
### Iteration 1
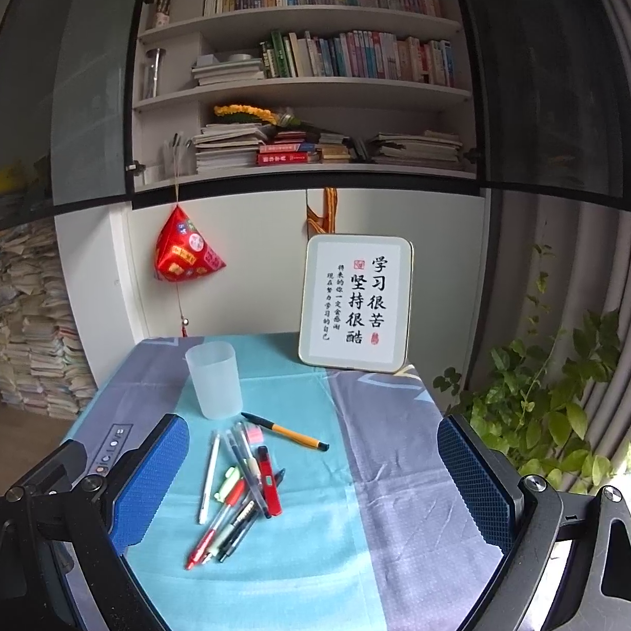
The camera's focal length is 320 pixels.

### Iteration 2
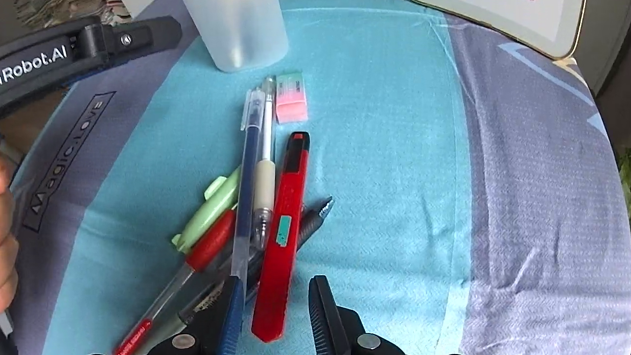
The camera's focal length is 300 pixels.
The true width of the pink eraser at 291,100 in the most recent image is 2.0 cm.
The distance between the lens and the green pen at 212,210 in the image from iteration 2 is 16.3 cm.
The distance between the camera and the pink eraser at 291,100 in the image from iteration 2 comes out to 18.8 cm.
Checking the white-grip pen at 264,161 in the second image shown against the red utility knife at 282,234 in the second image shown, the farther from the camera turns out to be the white-grip pen.
